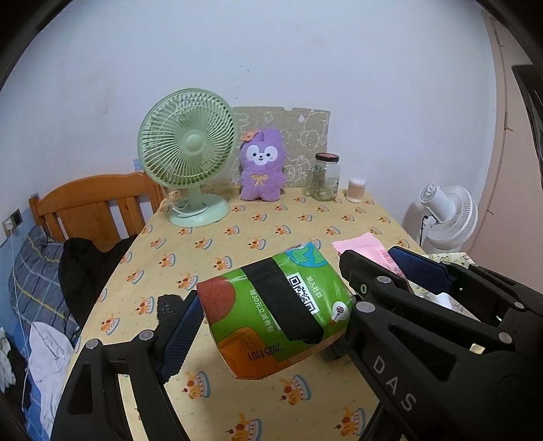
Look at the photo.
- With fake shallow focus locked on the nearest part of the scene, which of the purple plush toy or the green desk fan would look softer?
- the purple plush toy
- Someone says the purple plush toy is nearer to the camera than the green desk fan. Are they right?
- no
